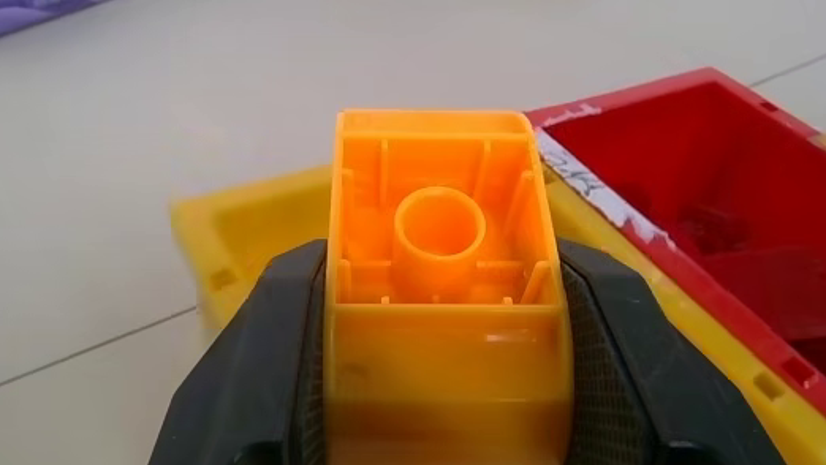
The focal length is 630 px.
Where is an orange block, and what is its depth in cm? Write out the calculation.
Position in the image: (448, 369)
Endpoints: (326, 295), (562, 295)
Size in the image = 562 − 326 = 236 px
Physical size ≈ 3.0 cm
Distance from the camera = focal length × physical size / size in the image = 630 × 3.0 / 236 = 8.0 cm
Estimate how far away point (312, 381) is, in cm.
6.9
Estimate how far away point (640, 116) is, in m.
0.255
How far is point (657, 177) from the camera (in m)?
0.280
